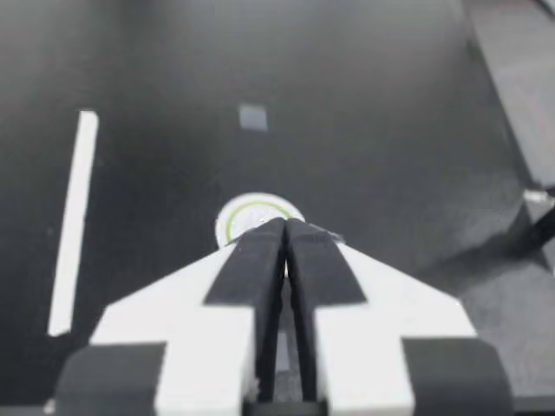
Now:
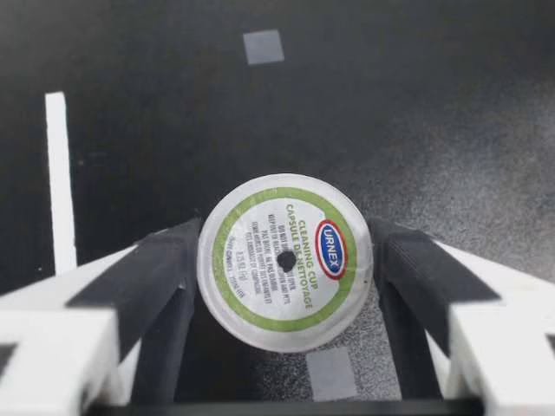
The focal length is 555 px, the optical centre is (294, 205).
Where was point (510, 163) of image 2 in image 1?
[419, 221]
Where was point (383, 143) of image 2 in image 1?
[333, 190]
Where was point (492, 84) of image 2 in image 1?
[412, 169]
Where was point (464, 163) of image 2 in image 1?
[387, 215]
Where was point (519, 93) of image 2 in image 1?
[430, 178]
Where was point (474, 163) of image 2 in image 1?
[395, 216]
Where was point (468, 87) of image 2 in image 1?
[396, 168]
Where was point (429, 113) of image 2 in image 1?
[367, 178]
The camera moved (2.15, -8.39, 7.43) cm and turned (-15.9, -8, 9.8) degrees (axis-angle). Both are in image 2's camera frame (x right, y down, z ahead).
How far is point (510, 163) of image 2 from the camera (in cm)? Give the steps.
In image 1: (419, 221)
Lens distortion: small
Corrected for the turn = (419, 221) rotated by (15.9, 8, -9.8) degrees = (497, 31)
Shift in y = 31 - 163 = -132 px
Pixels from centre = 31 - 205 = -174 px
Depth = (focal length × move down - pixels from centre × move ahead) / shift = (555 × (-8.39) - (-174) × 7.43) / (-132) = (-4656.45 - (-1292.82)) / (-132) = -3363.63 / (-132) = 25.5 cm
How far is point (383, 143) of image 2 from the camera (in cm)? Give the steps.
In image 1: (333, 190)
Lens distortion: small
Corrected for the turn = (333, 190) rotated by (15.9, 8, -9.8) degrees = (399, 15)
Shift in y = 15 - 143 = -128 px
Pixels from centre = 15 - 205 = -190 px
Depth = (focal length × move down - pixels from centre × move ahead) / shift = (555 × (-8.39) - (-190) × 7.43) / (-128) = (-4656.45 - (-1411.7)) / (-128) = -3244.75 / (-128) = 25.3 cm
